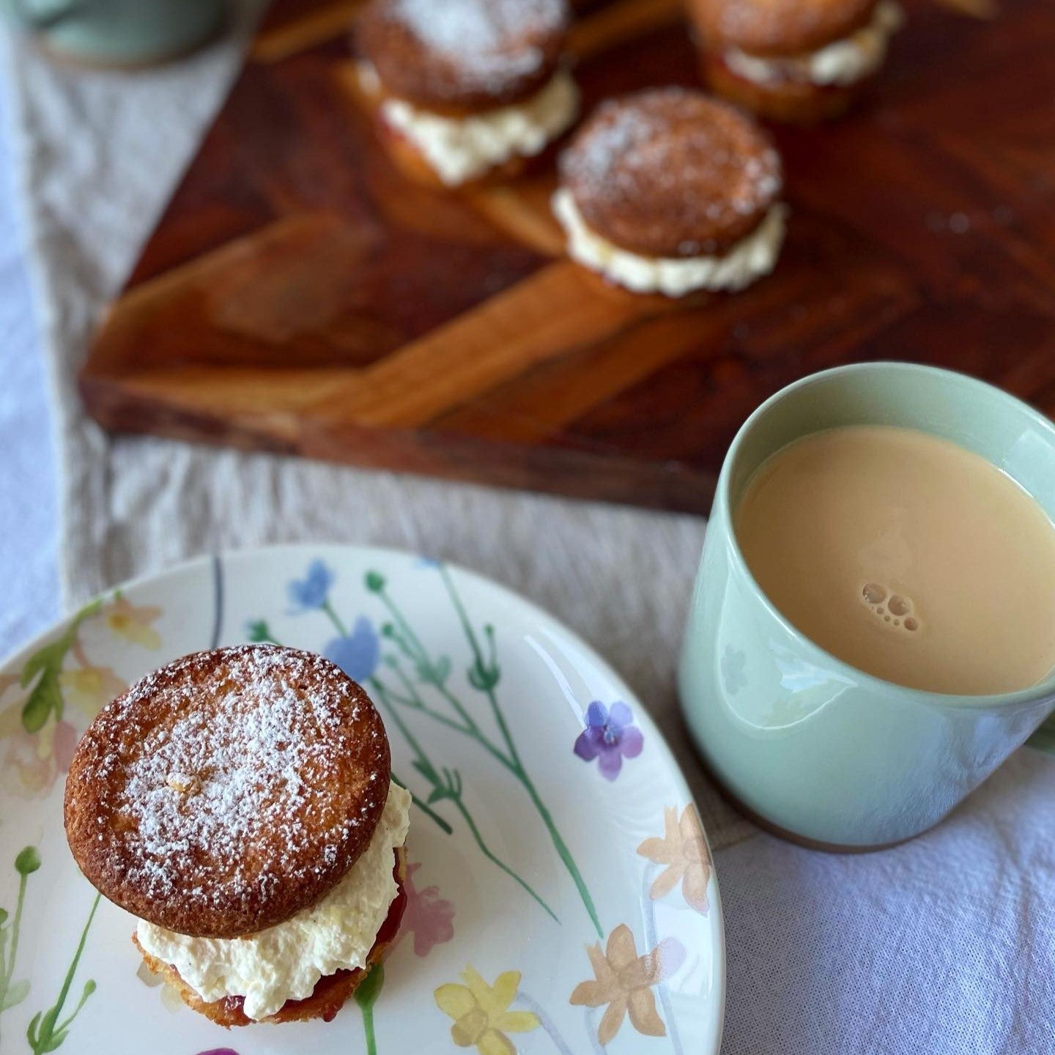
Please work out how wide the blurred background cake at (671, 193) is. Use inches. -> 2.4
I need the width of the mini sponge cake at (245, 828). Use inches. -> 2.3
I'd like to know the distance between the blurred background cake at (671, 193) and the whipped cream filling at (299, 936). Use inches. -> 8.8
